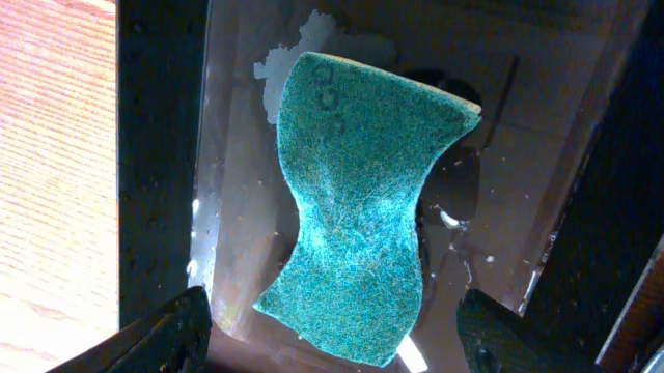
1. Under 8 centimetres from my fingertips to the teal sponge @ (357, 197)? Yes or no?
yes
